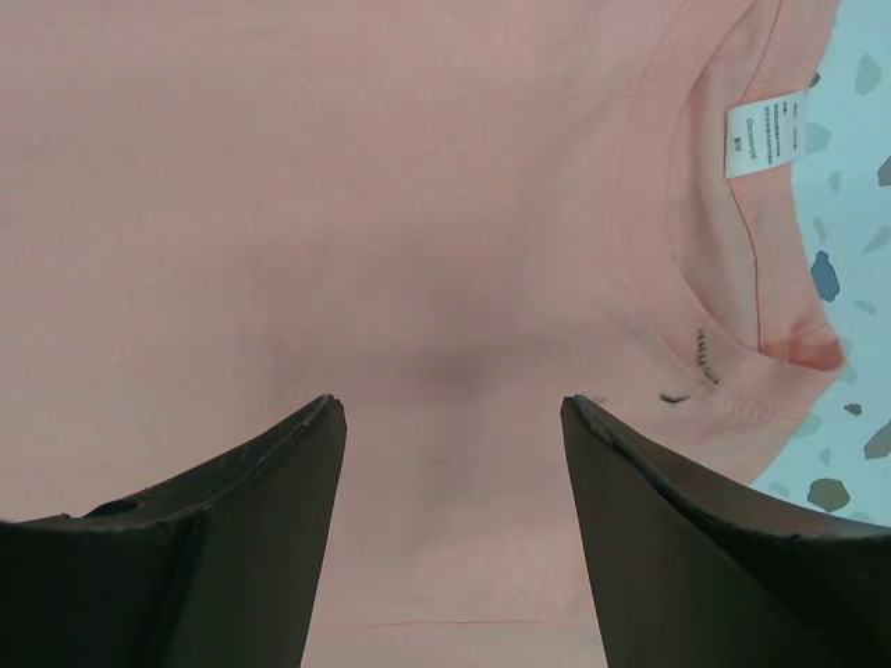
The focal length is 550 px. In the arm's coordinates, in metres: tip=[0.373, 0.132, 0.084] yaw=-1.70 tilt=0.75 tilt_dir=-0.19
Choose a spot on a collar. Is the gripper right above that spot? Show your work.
Collar: at (703, 277)
Spot straight below the gripper: (442, 364)
Error right in the picture ≈ 0.106 m
Error up in the picture ≈ 0.036 m
Picture right, in the arm's axes = (cos(yaw), sin(yaw)) = (cos(-1.70), sin(-1.70)) = (-0.129, -0.992)
Picture up, in the arm's axes = (-sin(yaw), cos(yaw)) = (0.992, -0.129)
Move = error right × picture right + error up × picture up = 0.106 × (-0.129, -0.992) + 0.036 × (0.992, -0.129) = (0.022, -0.110) m
Target = tip + move = (0.373, 0.132) + (0.022, -0.110) = (0.395, 0.022) m
Distance to move = √(0.022² + (-0.110)²) = 0.112 m
Lined up (within 0.02 m)? 0.112 ≥ 0.02, so no
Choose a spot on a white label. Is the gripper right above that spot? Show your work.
White label: at (763, 134)
Spot straight below the gripper: (442, 364)
Error right in the picture ≈ 0.123 m
Error up in the picture ≈ 0.091 m
Picture right, in the arm's axes = (cos(yaw), sin(yaw)) = (cos(-1.70), sin(-1.70)) = (-0.129, -0.992)
Picture up, in the arm's axes = (-sin(yaw), cos(yaw)) = (0.992, -0.129)
Move = error right × picture right + error up × picture up = 0.123 × (-0.129, -0.992) + 0.091 × (0.992, -0.129) = (0.074, -0.134) m
Target = tip + move = (0.373, 0.132) + (0.074, -0.134) = (0.447, -0.002) m
Distance to move = √(0.074² + (-0.134)²) = 0.153 m
Lined up (within 0.02 m)? 0.153 ≥ 0.02, so no
